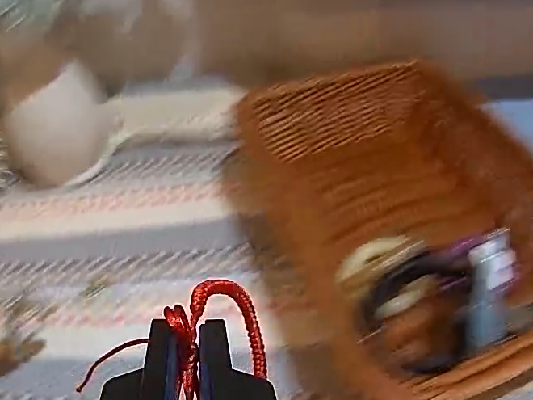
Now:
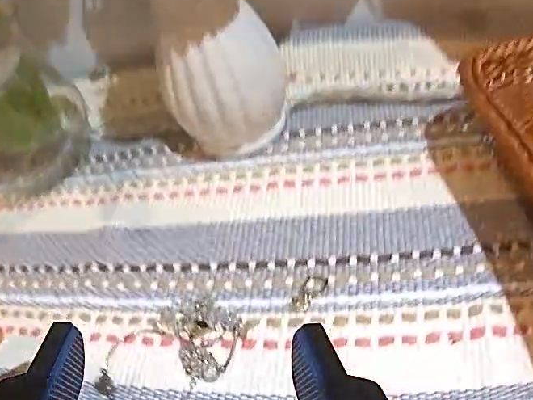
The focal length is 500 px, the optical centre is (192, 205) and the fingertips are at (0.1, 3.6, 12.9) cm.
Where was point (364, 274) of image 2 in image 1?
[149, 268]
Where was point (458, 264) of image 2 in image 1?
[225, 259]
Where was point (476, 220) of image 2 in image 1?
[248, 227]
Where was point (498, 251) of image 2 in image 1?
[261, 250]
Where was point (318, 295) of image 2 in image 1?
[110, 284]
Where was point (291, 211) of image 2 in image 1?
[100, 225]
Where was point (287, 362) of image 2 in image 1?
[82, 334]
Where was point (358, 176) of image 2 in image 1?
[158, 198]
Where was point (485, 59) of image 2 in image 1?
[259, 99]
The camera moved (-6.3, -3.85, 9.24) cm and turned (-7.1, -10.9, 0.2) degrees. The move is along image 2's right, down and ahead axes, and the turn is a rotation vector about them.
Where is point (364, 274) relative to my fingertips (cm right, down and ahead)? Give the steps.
In image 1: (149, 268)
Lens distortion: too large to triangulate
Depth by eye ≈ 27.8 cm
Right of the camera ≈ 10.1 cm
Down from the camera ≈ 4.0 cm
Offset = (right, down, depth) - fingertips = (10.1, 4.0, 27.8) - (0.1, 3.6, 12.9) = (10.0, 0.4, 14.9) cm
Between the fingers? no
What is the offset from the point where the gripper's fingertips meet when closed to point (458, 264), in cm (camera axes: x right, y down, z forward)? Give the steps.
In image 1: (225, 259)
Lens distortion: too large to triangulate
Depth by eye ≈ 25.7 cm
Right of the camera ≈ 15.3 cm
Down from the camera ≈ 3.4 cm
Offset = (right, down, depth) - fingertips = (15.3, 3.4, 25.7) - (0.1, 3.6, 12.9) = (15.2, -0.2, 12.8) cm
Between the fingers? no
